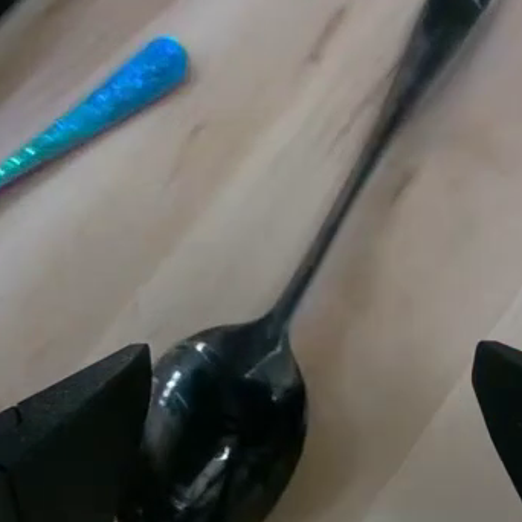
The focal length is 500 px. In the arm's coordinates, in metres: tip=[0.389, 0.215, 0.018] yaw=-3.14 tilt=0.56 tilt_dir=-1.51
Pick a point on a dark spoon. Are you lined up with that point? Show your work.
Dark spoon: at (232, 425)
Where the gripper would land: (309, 366)
Error right in the image ≈ -0.020 m
Error up in the image ≈ -0.015 m
Image right, in the arm's axes = (cos(yaw), sin(yaw)) = (cos(-3.14), sin(-3.14)) = (-1.000, -0.002)
Image up, in the arm's axes = (-sin(yaw), cos(yaw)) = (0.002, -1.000)
Move = error right · image right + error up · image up = -0.020 · (-1.000, -0.002) + (-0.015) · (0.002, -1.000) = (0.020, 0.015) m
New position = tip + move = (0.389, 0.215) + (0.020, 0.015) = (0.409, 0.230) m
Distance to move = √(0.020² + 0.015²) = 0.025 m
Lined up (within 0.02 m)? 0.025 ≥ 0.02, so no
